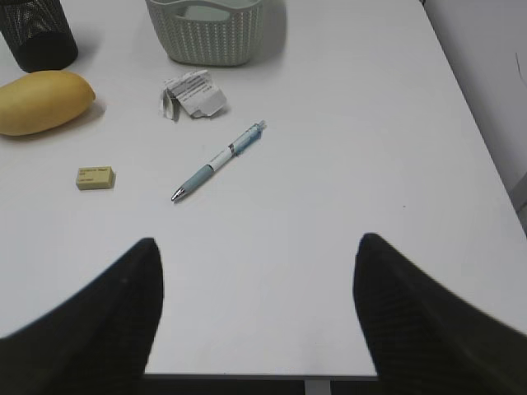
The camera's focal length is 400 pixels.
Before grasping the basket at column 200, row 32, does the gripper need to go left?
yep

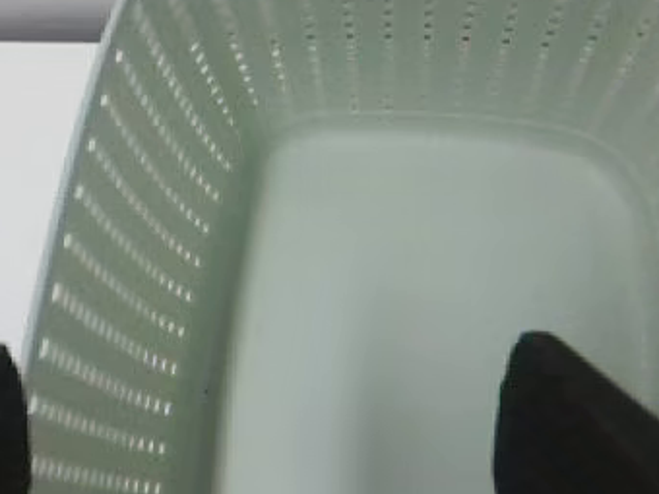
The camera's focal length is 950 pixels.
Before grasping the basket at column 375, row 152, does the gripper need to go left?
nope

